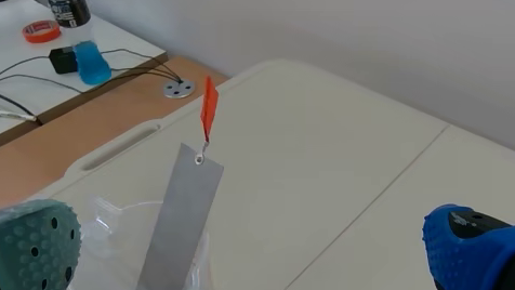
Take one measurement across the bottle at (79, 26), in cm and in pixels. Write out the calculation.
Real span ≈ 6.0 cm
Edges: (64, 33), (90, 22)
Apparent span = √((90 - 64)² + (33 - 22)²) = 28 px
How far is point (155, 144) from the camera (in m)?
0.481
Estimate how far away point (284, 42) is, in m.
0.792
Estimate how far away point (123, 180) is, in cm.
44.4
